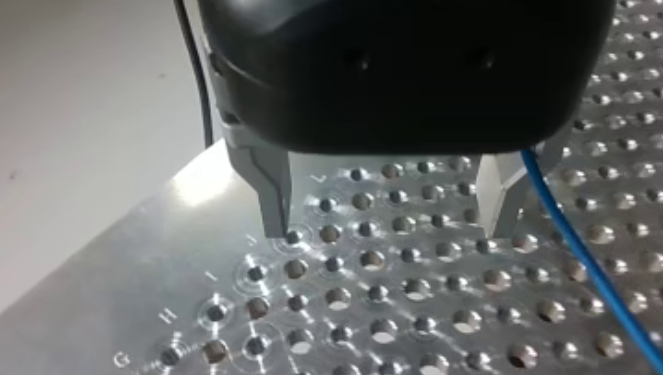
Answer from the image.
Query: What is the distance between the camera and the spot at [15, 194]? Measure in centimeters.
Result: Seen from the camera, the spot at [15, 194] lies at a depth of 115.6 cm.
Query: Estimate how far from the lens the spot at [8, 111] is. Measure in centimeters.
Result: The spot at [8, 111] has a depth from the camera of 132.5 cm.
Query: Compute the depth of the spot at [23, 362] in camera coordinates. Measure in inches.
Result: In this image, the depth of the spot at [23, 362] is roughly 7.4 in.
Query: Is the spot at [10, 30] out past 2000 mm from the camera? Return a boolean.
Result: false
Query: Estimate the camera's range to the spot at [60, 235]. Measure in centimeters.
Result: The spot at [60, 235] appears at a camera distance of 108.2 cm.
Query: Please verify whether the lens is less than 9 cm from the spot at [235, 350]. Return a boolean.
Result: false
